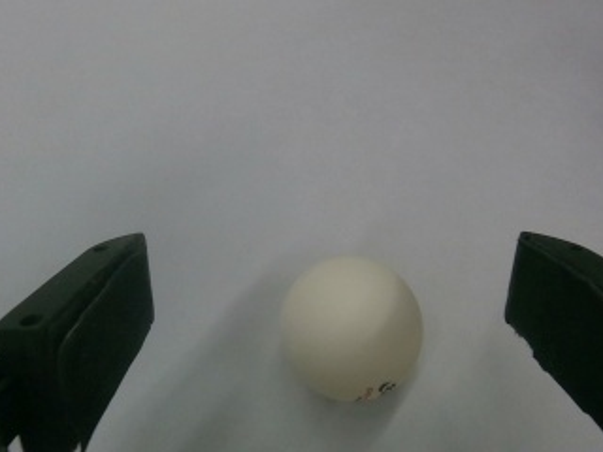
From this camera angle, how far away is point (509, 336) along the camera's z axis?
0.15m

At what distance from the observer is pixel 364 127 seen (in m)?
0.20

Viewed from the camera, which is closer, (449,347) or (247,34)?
(449,347)

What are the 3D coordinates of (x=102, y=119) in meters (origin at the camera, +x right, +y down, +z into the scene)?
(-0.093, -0.050, 0.187)

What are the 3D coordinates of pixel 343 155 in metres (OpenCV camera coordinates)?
(0.019, -0.033, 0.191)

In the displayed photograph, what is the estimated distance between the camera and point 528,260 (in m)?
0.09

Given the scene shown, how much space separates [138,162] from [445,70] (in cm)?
17.9

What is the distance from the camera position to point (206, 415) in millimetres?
123

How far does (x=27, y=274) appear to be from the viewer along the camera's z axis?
5.54 inches

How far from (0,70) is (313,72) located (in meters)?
0.16

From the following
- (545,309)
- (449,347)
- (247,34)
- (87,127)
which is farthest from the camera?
(247,34)

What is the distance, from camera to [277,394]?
0.13 metres

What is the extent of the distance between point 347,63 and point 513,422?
0.19 m

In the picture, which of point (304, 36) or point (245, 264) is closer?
point (245, 264)

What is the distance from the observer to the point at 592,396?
0.07 m

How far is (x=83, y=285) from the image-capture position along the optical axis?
6.9cm

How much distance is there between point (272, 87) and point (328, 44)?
5.5 centimetres

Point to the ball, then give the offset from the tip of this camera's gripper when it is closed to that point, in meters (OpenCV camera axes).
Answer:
(353, 330), offset (0.008, 0.019, -0.010)
